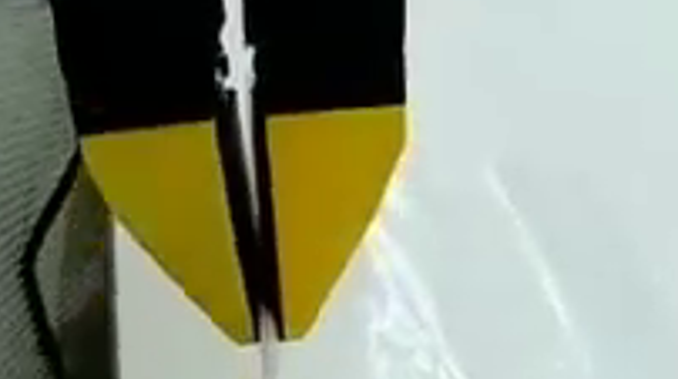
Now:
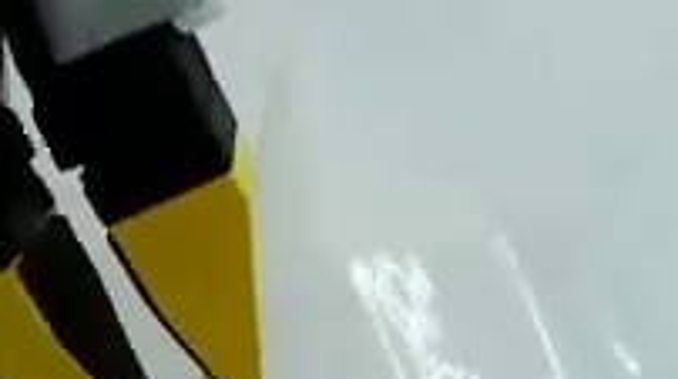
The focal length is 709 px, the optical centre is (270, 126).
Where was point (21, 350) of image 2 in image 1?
[202, 209]
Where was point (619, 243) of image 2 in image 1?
out of view
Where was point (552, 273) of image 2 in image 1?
[618, 252]
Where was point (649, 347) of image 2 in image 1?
out of view
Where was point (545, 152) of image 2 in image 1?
[624, 136]
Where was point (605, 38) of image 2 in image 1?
out of view
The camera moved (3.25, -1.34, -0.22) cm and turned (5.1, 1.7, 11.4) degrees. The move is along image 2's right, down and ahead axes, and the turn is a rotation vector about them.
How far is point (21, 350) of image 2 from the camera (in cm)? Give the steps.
Same point in image 1: (202, 209)
Lens distortion: too large to triangulate
Estimated depth ≈ 11.2 cm
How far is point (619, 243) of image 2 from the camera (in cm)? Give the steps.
Same point in image 1: out of view, so can't triangulate
Estimated depth ≈ 28.8 cm
